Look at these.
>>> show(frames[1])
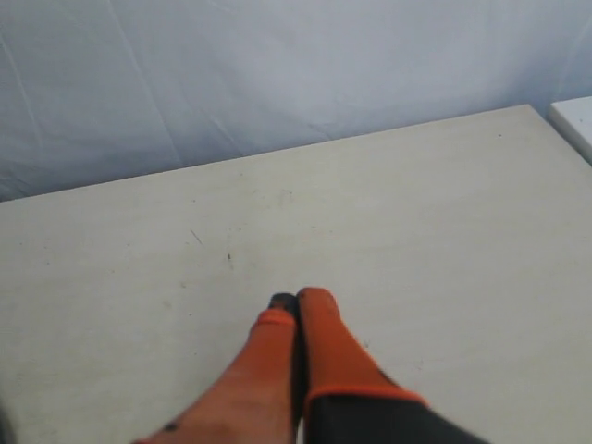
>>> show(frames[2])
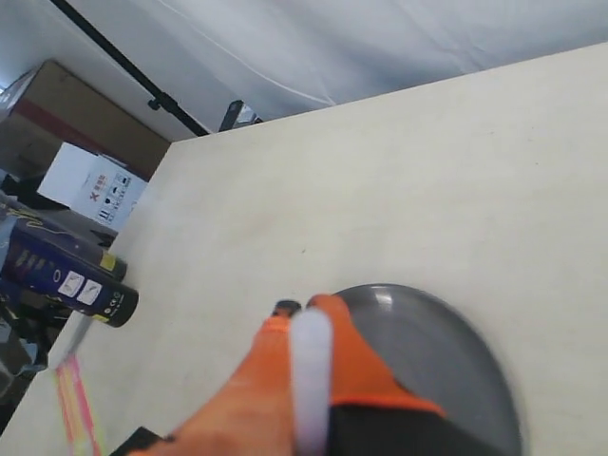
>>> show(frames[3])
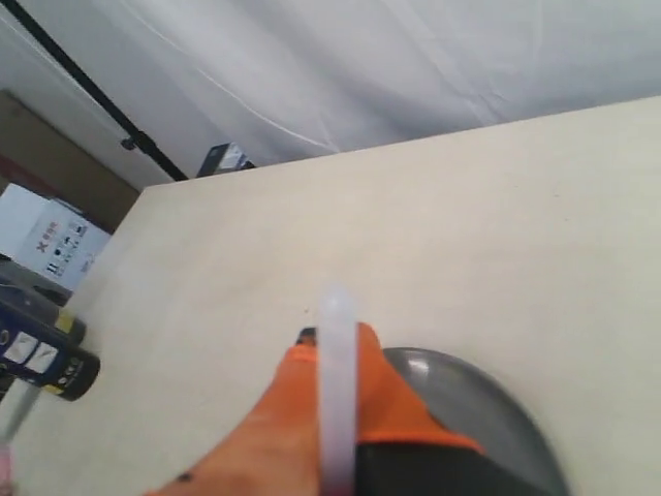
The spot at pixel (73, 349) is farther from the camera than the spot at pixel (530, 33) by 130 mm.
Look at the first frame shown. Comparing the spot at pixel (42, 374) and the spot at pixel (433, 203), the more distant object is the spot at pixel (433, 203).
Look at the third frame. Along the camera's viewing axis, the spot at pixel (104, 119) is 1551 mm out.
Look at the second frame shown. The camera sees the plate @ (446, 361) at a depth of 369 mm.
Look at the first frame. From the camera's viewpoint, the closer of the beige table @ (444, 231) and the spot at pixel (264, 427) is the spot at pixel (264, 427).
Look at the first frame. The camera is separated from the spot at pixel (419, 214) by 571 mm.
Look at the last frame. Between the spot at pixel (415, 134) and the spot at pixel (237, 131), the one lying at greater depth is the spot at pixel (237, 131).
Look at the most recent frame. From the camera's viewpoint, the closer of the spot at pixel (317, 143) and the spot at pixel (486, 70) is the spot at pixel (486, 70).
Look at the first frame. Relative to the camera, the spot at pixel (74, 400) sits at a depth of 446 mm.
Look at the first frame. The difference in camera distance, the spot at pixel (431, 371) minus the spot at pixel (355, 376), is 347 mm.
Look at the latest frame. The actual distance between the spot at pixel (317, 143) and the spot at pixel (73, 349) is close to 432 mm.
